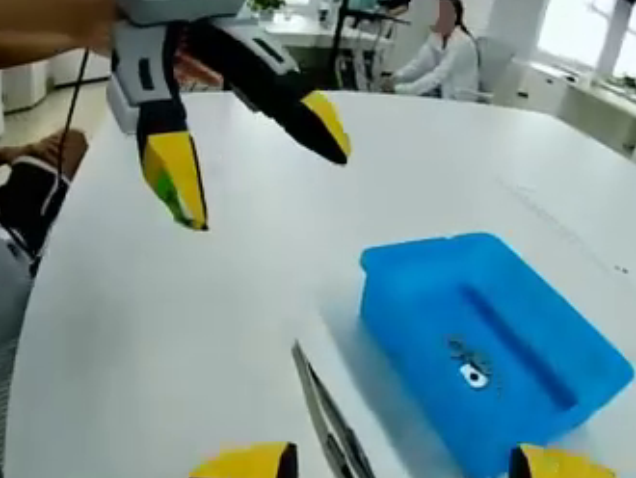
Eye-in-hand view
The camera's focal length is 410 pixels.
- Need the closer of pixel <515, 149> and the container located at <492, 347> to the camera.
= container located at <492, 347>
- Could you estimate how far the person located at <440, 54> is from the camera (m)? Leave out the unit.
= 2.163
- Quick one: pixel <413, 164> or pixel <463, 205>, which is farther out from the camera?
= pixel <413, 164>
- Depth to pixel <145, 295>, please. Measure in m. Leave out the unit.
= 0.290
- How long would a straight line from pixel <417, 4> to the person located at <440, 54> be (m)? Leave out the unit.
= 2.491
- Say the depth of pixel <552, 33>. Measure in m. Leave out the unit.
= 3.924
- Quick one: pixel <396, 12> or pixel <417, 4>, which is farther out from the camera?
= pixel <417, 4>
